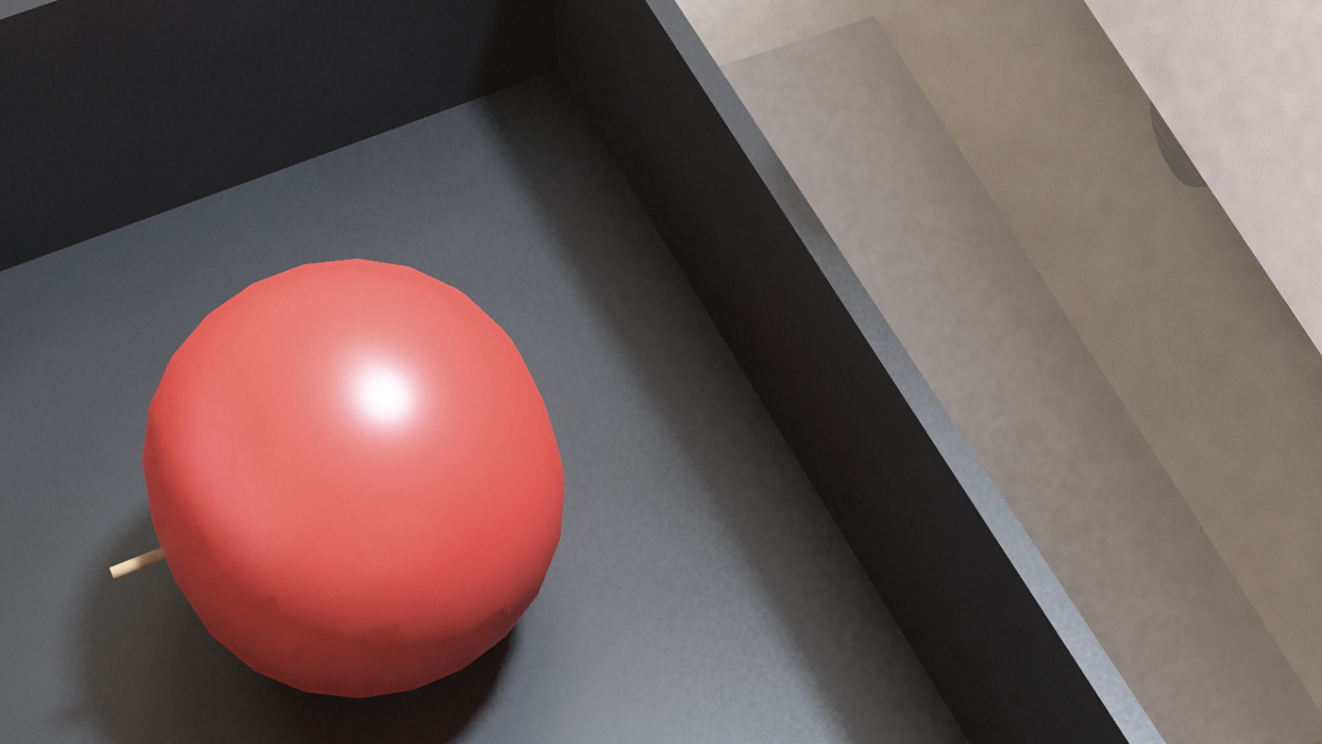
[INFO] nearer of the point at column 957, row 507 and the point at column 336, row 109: The point at column 957, row 507
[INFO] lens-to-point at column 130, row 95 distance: 53.1 centimeters
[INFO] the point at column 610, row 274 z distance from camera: 54.9 centimeters
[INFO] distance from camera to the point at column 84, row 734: 48.6 centimeters
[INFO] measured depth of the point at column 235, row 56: 53.6 centimeters
